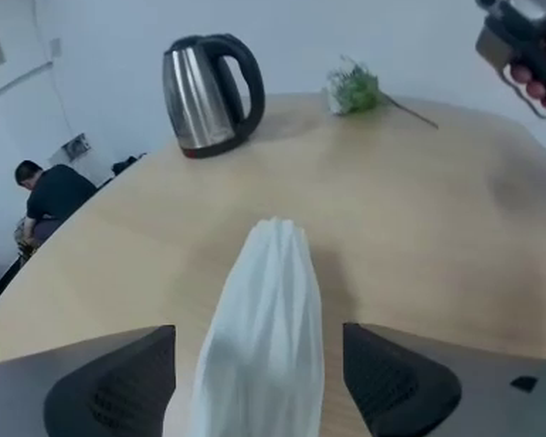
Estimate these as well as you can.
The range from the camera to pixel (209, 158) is 40 cm.
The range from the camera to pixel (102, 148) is 183 cm.
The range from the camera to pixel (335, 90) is 45 cm.
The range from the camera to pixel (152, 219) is 29 cm.
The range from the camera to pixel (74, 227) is 31 cm.
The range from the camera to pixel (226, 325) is 12 cm.
